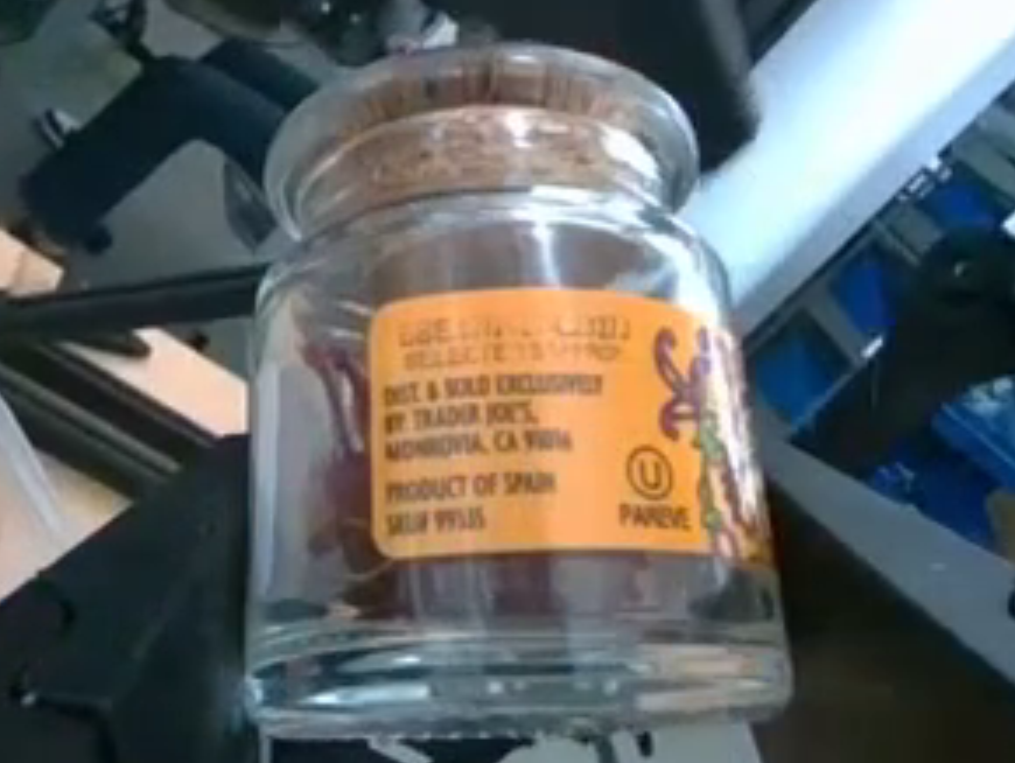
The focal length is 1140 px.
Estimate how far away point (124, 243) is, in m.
2.486
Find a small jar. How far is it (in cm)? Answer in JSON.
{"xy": [512, 540], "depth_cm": 7.4}
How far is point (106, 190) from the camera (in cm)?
228.9
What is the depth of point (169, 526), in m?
0.082
